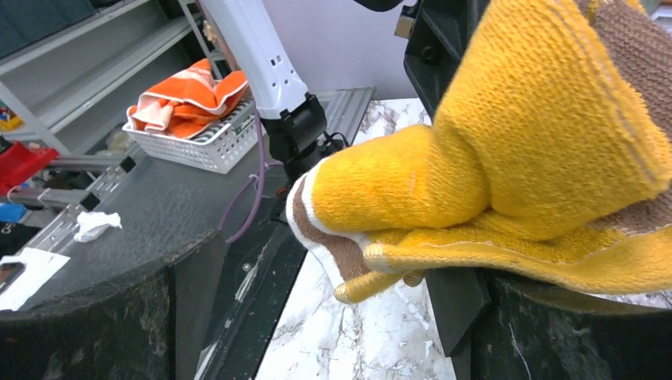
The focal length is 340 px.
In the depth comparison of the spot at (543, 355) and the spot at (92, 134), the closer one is the spot at (543, 355).
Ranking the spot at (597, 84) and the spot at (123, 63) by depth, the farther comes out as the spot at (123, 63).
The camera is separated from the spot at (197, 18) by 2.30 m.
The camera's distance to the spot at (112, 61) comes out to 2.18 m.
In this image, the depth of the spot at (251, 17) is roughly 0.40 m.
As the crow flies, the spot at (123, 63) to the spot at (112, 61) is 0.12 m.
